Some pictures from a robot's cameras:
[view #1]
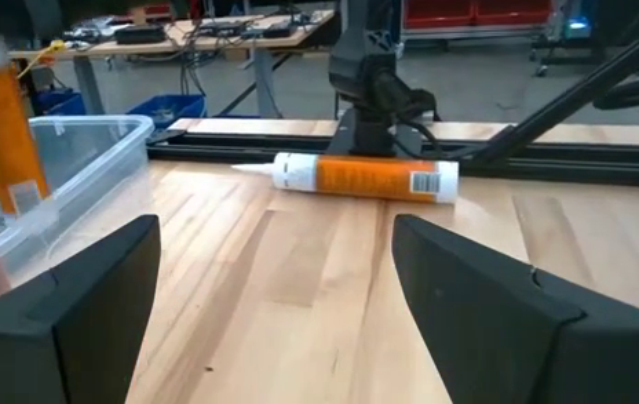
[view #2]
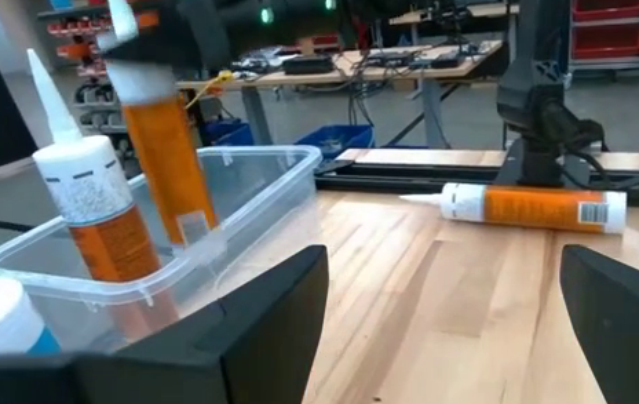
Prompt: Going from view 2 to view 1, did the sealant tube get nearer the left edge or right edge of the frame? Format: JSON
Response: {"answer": "left edge"}

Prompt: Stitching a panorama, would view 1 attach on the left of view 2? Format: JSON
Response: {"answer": "no"}

